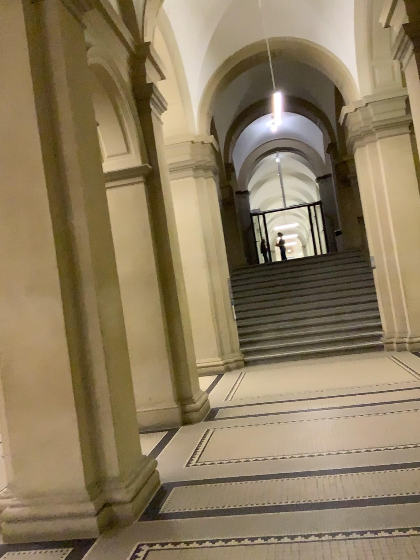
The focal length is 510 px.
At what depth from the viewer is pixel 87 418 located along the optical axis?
12.2 feet

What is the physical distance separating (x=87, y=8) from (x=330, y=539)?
176 inches

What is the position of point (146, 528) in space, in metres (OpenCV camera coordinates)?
(-0.42, 1.64, 3.39)

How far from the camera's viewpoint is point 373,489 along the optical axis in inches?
139

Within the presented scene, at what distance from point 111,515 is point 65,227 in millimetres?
2055

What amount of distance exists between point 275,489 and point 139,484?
101cm

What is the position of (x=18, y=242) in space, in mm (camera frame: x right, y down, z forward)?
(-1393, -278, 3670)

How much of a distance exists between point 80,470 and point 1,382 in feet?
2.82

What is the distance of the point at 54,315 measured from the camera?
11.9 feet

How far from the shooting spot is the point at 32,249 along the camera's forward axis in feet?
12.0

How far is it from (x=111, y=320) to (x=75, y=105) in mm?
1705

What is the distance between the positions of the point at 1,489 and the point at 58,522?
2.18ft

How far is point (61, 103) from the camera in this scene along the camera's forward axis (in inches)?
151

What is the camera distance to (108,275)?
3.94 metres

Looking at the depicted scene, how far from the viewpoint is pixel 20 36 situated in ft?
12.1

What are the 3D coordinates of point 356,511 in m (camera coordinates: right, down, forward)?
(0.93, 1.46, 3.25)

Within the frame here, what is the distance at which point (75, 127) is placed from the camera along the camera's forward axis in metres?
3.93

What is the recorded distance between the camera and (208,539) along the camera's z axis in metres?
3.13
